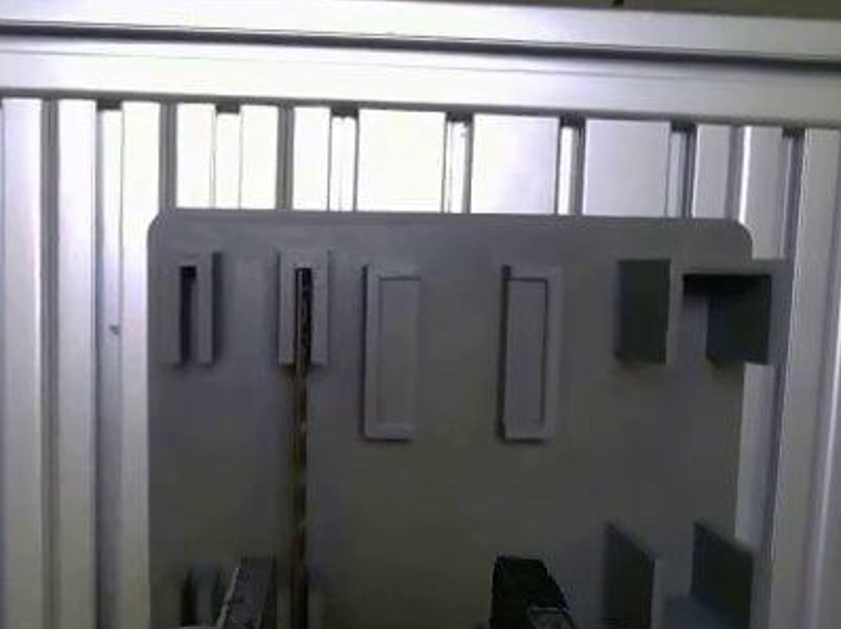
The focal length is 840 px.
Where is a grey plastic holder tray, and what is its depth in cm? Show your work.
Pixel: (527, 378)
Edge pixels: (151, 451), (737, 460)
Apparent size = √((737 − 151)² + (460 − 451)²) = 586 px
Physical size ≈ 20.4 cm
Distance from the camera = focal length × physical size / apparent size = 840 × 20.4 / 586 = 29.2 cm
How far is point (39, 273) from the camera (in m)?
0.284
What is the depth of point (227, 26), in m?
0.278
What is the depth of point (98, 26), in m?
0.276
